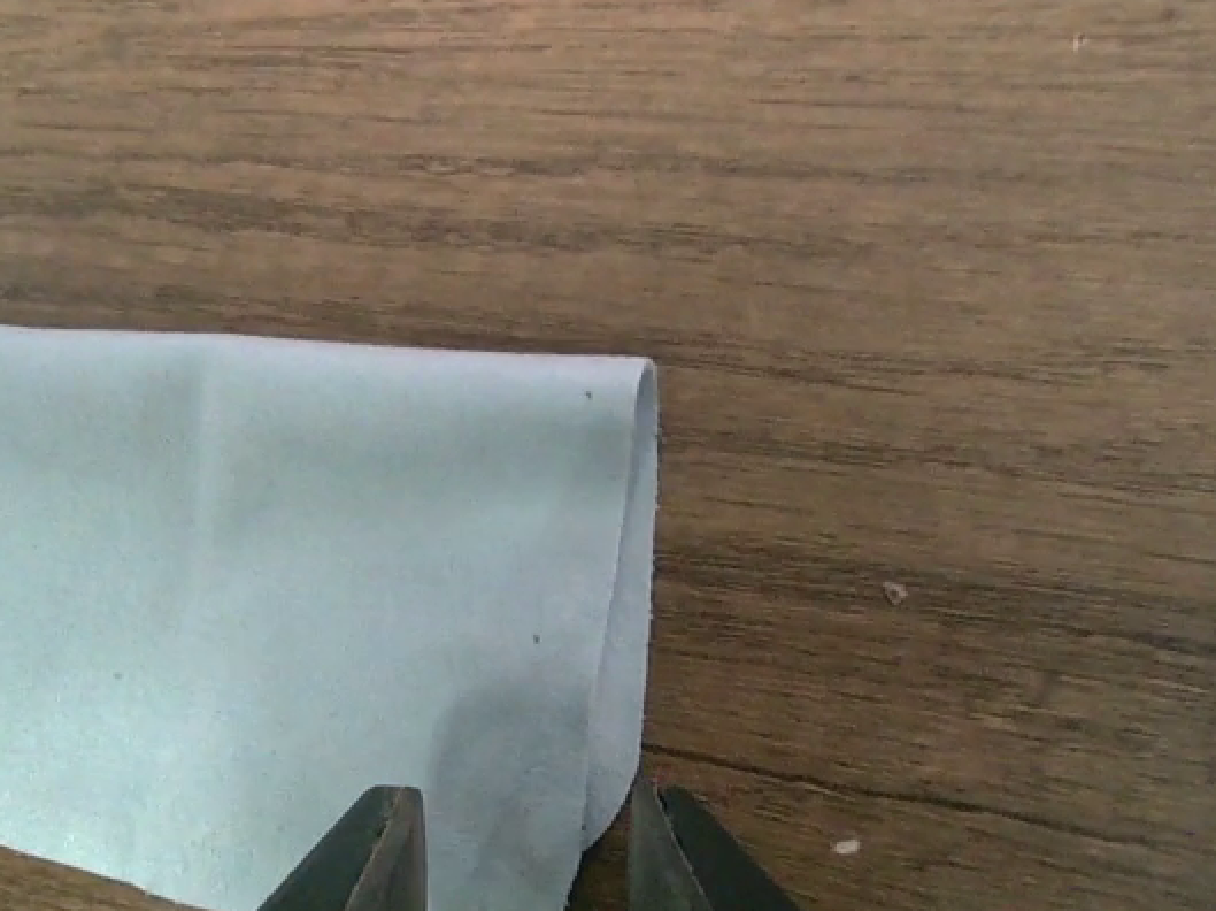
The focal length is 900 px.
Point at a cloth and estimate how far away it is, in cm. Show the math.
Location: (134, 596)
Edges: (186, 902), (222, 337)
Span in the image = sqrt((222 - 186)^2 + (902 - 337)^2) = 566 px
Physical span: about 7.0 cm
Depth = focal length * physical span / span in the image = 900 * 7.0 / 566 = 11.1 cm
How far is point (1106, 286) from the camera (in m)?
0.098
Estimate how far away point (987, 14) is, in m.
0.105
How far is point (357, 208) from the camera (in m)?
0.119
